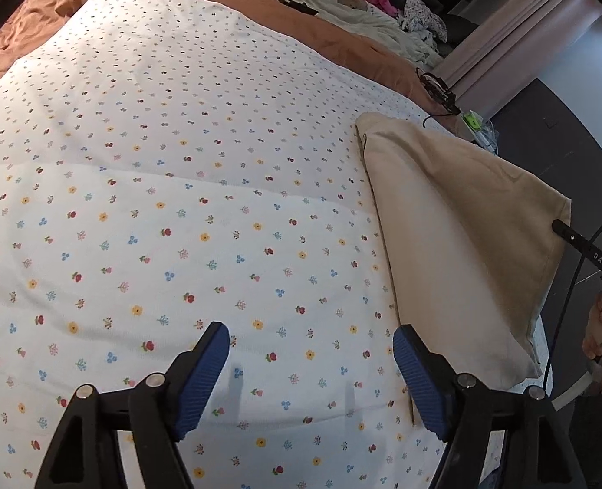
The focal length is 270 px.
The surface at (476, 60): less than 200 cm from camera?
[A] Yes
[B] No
[A] Yes
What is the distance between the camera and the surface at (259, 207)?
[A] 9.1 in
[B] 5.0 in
[A] 9.1 in
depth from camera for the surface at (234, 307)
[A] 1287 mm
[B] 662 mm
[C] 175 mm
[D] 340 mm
[C] 175 mm
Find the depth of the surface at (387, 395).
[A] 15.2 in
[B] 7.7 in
[B] 7.7 in
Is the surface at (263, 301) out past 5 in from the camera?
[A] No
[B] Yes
[B] Yes
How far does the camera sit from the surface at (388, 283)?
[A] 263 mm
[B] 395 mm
[A] 263 mm
